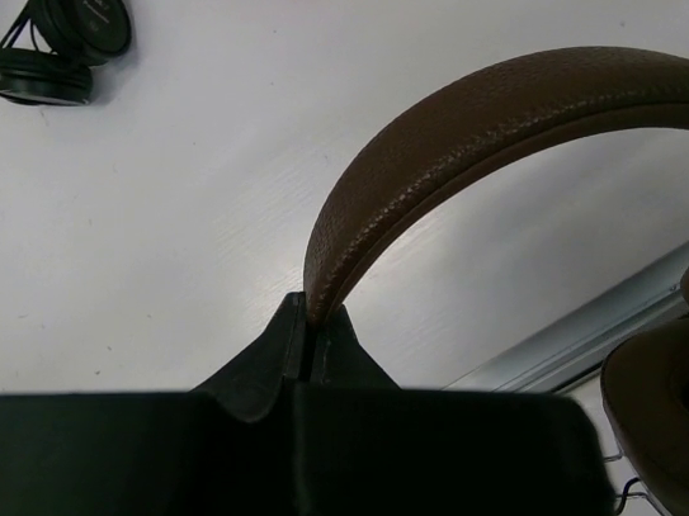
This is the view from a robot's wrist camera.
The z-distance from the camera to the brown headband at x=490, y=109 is 4in.
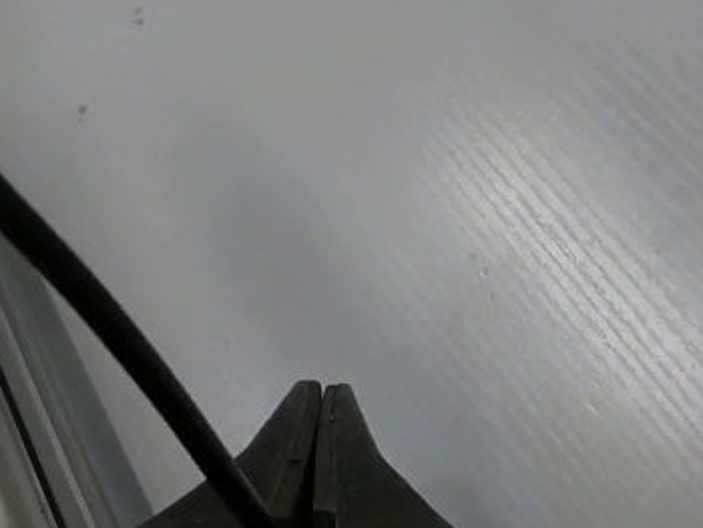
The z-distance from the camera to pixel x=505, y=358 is 8in.
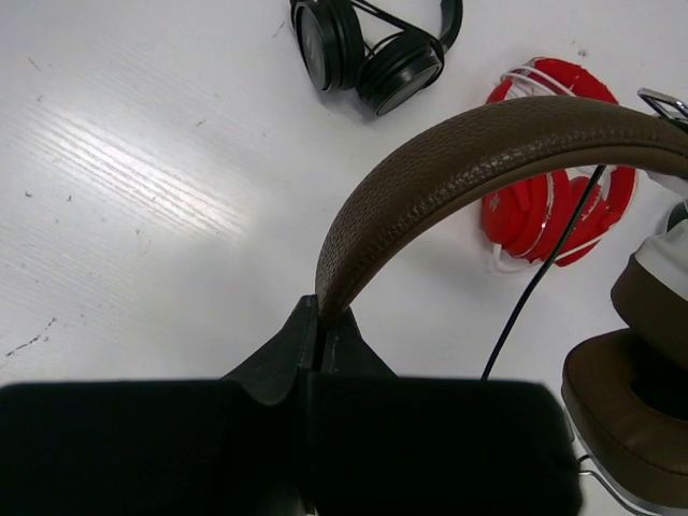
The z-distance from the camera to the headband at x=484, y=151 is 4in.
